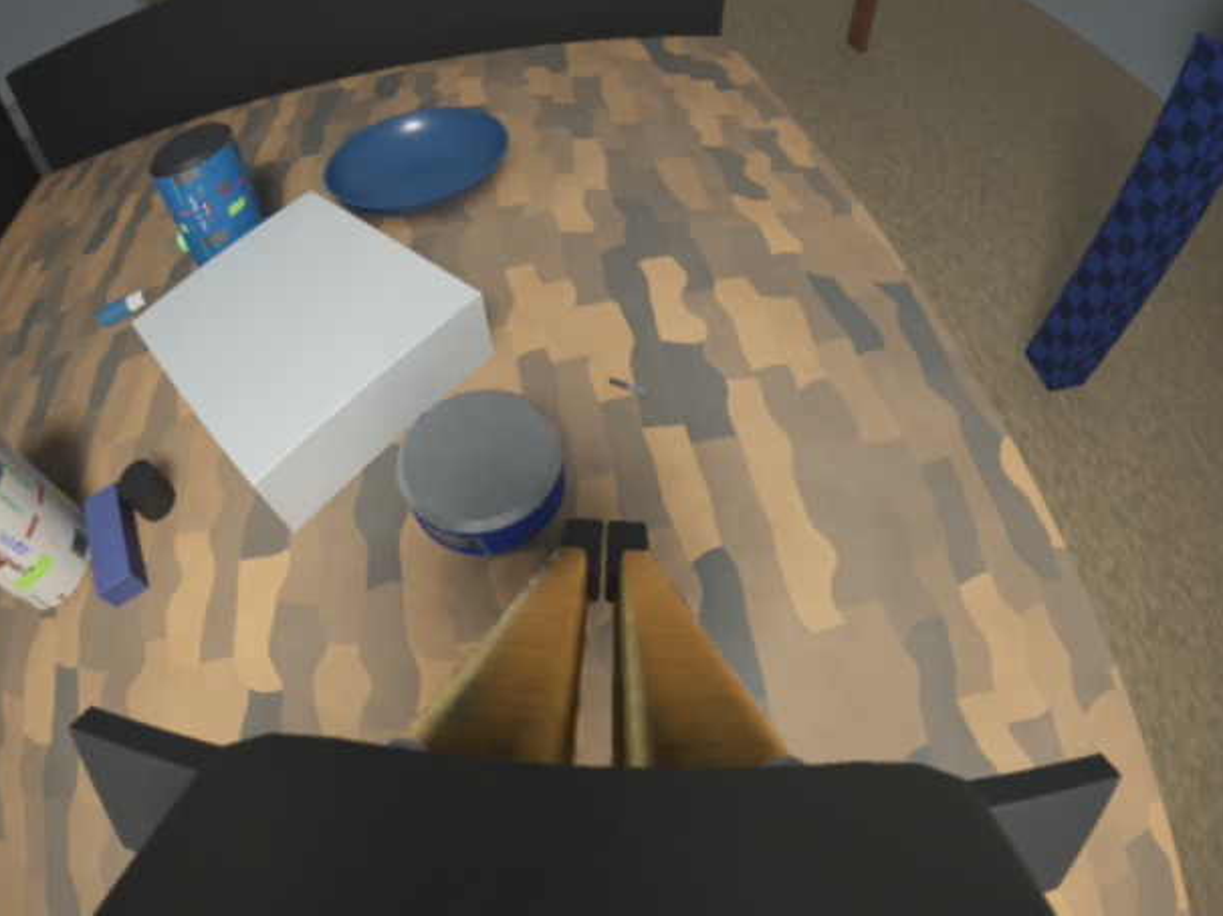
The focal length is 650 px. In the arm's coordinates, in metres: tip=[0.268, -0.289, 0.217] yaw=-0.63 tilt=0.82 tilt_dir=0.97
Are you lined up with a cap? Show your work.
Cap: at (146, 491)
Where the gripper would land, going straight down: (609, 679)
Offset right in the image ≈ -0.272 m
Offset up in the image ≈ 0.070 m
Image right, in the arm's axes = (cos(yaw), sin(yaw)) = (cos(-0.63), sin(-0.63)) = (0.808, -0.589)
Image up, in the arm's axes = (-sin(yaw), cos(yaw)) = (0.589, 0.808)
Move = offset right × image right + offset up × image up = -0.272 × (0.808, -0.589) + 0.070 × (0.589, 0.808) = (-0.179, 0.217) m
Target = tip + move = (0.268, -0.289) + (-0.179, 0.217) = (0.089, -0.072) m
Distance to move = √((-0.179)² + 0.217²) = 0.281 m
Lined up (within 0.02 m)? 0.281 ≥ 0.02, so no
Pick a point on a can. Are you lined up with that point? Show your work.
Can: at (483, 471)
Where the gripper would land, going straight down: (609, 679)
Offset right in the image ≈ -0.064 m
Offset up in the image ≈ 0.091 m
Image right, in the arm's axes = (cos(yaw), sin(yaw)) = (cos(-0.63), sin(-0.63)) = (0.808, -0.589)
Image up, in the arm's axes = (-sin(yaw), cos(yaw)) = (0.589, 0.808)
Move = offset right × image right + offset up × image up = -0.064 × (0.808, -0.589) + 0.091 × (0.589, 0.808) = (0.002, 0.111) m
Target = tip + move = (0.268, -0.289) + (0.002, 0.111) = (0.270, -0.178) m
Distance to move = √(0.002² + 0.111²) = 0.111 m
Lined up (within 0.02 m)? 0.111 ≥ 0.02, so no
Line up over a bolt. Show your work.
Bolt: at (628, 386)
Where the gripper would land, going straight down: (609, 679)
Offset right in the image ≈ 0.006 m
Offset up in the image ≈ 0.169 m
Image right, in the arm's axes = (cos(yaw), sin(yaw)) = (cos(-0.63), sin(-0.63)) = (0.808, -0.589)
Image up, in the arm's axes = (-sin(yaw), cos(yaw)) = (0.589, 0.808)
Move = offset right × image right + offset up × image up = 0.006 × (0.808, -0.589) + 0.169 × (0.589, 0.808) = (0.104, 0.133) m
Target = tip + move = (0.268, -0.289) + (0.104, 0.133) = (0.372, -0.156) m
Distance to move = √(0.104² + 0.133²) = 0.169 m
Lined up before the move (within 0.02 m)? 0.169 ≥ 0.02, so no
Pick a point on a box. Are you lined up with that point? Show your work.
Box: at (313, 348)
Where the gripper would land, going straight down: (609, 679)
Offset right in the image ≈ -0.170 m
Offset up in the image ≈ 0.153 m
Image right, in the arm's axes = (cos(yaw), sin(yaw)) = (cos(-0.63), sin(-0.63)) = (0.808, -0.589)
Image up, in the arm's axes = (-sin(yaw), cos(yaw)) = (0.589, 0.808)
Move = offset right × image right + offset up × image up = -0.170 × (0.808, -0.589) + 0.153 × (0.589, 0.808) = (-0.047, 0.224) m
Target = tip + move = (0.268, -0.289) + (-0.047, 0.224) = (0.221, -0.065) m
Distance to move = √((-0.047)² + 0.224²) = 0.229 m
Lined up (within 0.02 m)? 0.229 ≥ 0.02, so no
